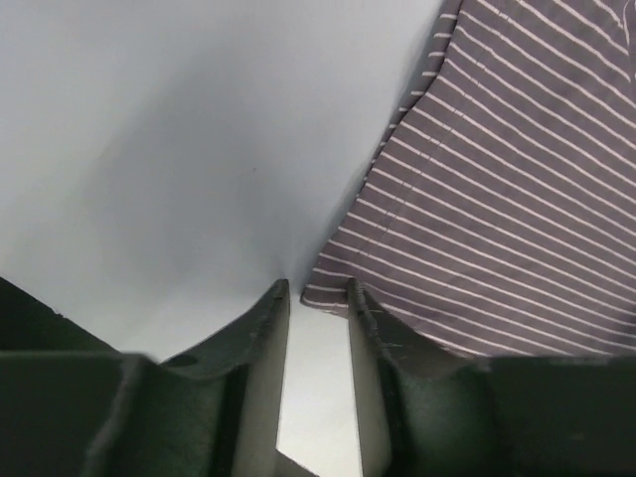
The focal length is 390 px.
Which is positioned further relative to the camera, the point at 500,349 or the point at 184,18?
the point at 500,349

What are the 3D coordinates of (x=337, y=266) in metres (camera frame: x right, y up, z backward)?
(0.007, -0.009, -0.154)

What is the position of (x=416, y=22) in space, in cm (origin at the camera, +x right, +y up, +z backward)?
(3.4, 7.7, -13.2)

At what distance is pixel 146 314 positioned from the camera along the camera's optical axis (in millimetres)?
143

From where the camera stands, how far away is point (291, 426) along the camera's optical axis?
6.90 inches

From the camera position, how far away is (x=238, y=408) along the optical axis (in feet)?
0.21

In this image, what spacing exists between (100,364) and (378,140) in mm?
127

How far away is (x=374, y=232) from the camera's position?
154 millimetres

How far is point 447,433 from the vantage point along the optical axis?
0.150 feet

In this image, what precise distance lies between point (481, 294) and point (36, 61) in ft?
0.62

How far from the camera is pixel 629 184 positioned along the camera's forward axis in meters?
0.18

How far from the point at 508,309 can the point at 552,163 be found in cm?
7.1

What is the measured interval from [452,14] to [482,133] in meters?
0.04

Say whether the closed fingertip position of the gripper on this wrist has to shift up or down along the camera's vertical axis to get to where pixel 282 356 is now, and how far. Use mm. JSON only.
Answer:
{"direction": "down", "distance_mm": 21}

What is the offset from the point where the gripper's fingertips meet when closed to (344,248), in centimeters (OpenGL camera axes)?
(1.2, 1.6, -0.3)

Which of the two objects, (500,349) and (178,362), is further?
(500,349)

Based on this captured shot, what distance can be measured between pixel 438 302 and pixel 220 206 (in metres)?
0.10

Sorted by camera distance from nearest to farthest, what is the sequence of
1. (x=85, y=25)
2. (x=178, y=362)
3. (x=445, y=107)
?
(x=178, y=362)
(x=85, y=25)
(x=445, y=107)

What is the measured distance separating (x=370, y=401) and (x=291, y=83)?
0.334 ft

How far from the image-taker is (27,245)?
4.98 inches

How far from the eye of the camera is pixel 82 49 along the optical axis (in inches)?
4.41

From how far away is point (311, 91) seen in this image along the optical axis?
5.18 inches

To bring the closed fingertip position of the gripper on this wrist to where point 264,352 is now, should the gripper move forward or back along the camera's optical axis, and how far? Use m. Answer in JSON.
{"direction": "back", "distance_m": 0.059}

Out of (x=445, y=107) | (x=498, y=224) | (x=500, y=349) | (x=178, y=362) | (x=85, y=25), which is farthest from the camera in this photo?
(x=500, y=349)

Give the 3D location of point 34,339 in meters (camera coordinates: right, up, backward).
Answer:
(-0.102, -0.034, -0.136)

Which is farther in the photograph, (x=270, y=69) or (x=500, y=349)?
(x=500, y=349)

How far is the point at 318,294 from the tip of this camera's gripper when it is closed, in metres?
0.006
